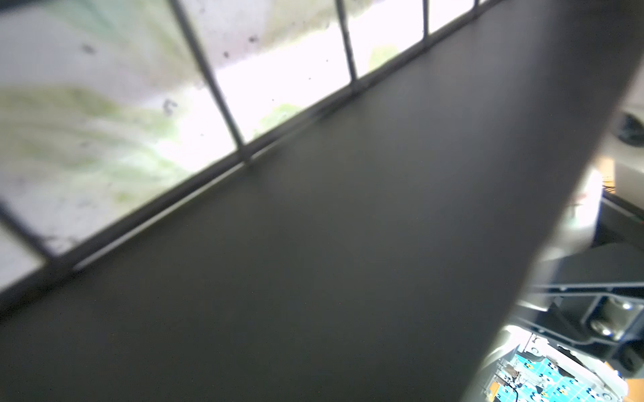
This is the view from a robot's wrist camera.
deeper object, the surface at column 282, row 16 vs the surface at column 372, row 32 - the surface at column 372, row 32
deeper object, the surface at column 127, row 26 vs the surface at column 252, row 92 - the surface at column 252, row 92
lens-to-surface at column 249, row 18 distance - 7 cm
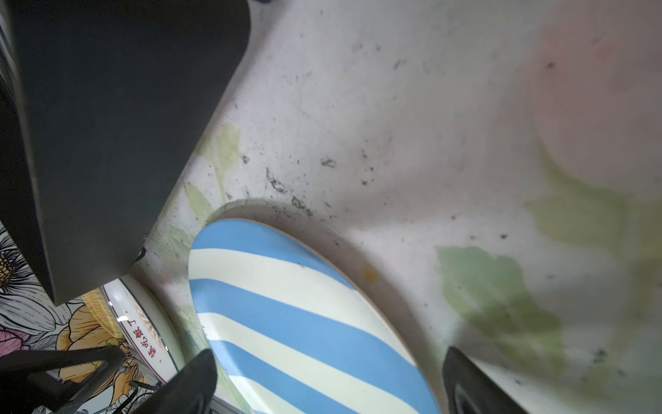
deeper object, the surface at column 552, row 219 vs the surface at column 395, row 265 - the surface at column 395, row 265
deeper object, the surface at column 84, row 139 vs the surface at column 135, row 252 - the surface at column 135, row 252
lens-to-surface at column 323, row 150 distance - 10 cm
